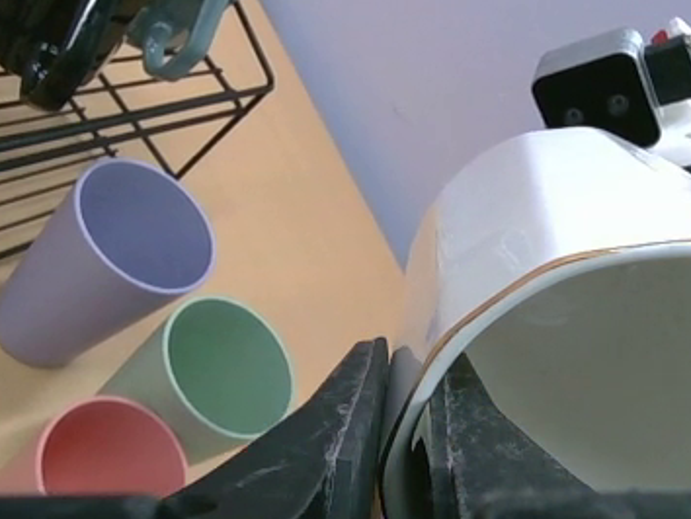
The range from the camera to pixel (121,199) is 18.6 inches.
The depth at pixel (239,237) is 27.3 inches.
Weighing pixel (260,141) against pixel (203,239) for camera distance, the nearer is pixel (203,239).
The camera sees pixel (444,291) at a depth of 4.9 inches.
Pixel (424,168) sits 33.4 inches from the camera.
